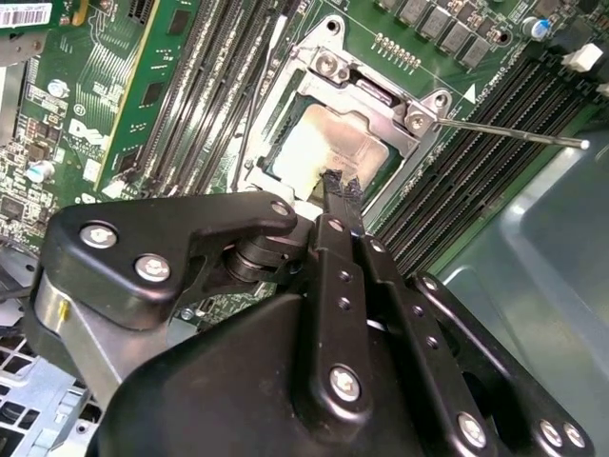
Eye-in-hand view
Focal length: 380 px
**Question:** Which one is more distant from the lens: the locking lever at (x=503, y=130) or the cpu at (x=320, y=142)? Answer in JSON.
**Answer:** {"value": "cpu"}

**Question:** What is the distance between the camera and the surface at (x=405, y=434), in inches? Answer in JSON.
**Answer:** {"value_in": 2.7}

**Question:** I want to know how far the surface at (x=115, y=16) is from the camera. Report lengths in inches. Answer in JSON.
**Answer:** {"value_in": 6.0}

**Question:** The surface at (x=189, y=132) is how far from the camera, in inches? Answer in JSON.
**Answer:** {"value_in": 6.8}

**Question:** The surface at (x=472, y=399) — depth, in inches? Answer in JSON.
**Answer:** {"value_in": 2.9}

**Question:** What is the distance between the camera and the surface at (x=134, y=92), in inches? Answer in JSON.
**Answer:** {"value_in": 5.5}

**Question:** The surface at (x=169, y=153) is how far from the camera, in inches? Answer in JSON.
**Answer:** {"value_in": 7.0}

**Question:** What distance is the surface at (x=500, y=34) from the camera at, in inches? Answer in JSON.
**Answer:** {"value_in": 5.9}

